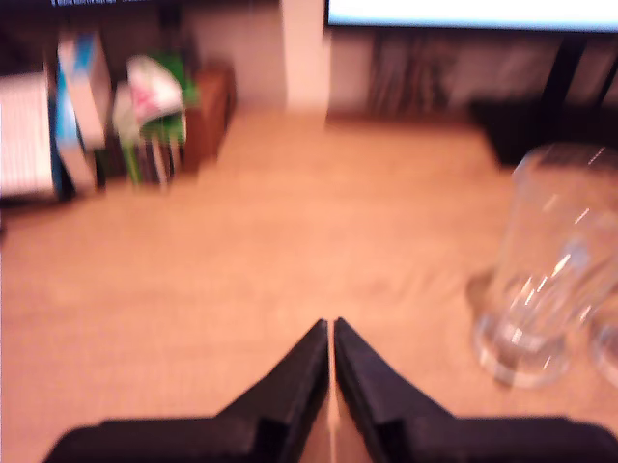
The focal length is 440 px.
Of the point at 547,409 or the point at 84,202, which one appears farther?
the point at 84,202

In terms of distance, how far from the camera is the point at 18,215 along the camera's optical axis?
1.116ft

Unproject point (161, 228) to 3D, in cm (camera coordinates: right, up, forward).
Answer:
(-11.9, 0.9, 33.1)

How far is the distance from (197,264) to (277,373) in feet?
0.709

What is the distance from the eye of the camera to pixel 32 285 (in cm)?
28.0

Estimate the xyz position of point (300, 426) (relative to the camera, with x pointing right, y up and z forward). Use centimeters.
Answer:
(-0.4, -3.6, 8.4)

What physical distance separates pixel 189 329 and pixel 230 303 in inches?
1.15

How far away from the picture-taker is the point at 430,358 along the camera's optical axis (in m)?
0.243

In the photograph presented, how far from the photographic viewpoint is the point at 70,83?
32.3 cm

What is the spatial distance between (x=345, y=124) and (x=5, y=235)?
0.334m

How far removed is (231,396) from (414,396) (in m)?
0.157

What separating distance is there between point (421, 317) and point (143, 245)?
0.654 ft

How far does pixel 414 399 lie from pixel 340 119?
1.482 feet

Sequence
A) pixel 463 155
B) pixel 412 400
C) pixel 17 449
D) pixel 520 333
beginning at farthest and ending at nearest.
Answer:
pixel 463 155, pixel 520 333, pixel 17 449, pixel 412 400

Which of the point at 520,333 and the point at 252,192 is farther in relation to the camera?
the point at 252,192

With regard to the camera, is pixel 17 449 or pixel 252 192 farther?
pixel 252 192

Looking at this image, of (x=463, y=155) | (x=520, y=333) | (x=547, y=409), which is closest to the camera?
(x=547, y=409)

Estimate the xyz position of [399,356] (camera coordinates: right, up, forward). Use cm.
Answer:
(4.4, -6.5, 24.3)

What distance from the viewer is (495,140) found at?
1.496ft

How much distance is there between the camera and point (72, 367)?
0.232 meters

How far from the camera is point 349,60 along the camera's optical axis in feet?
1.659

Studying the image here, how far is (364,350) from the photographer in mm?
107

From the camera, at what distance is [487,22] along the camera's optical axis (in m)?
0.380
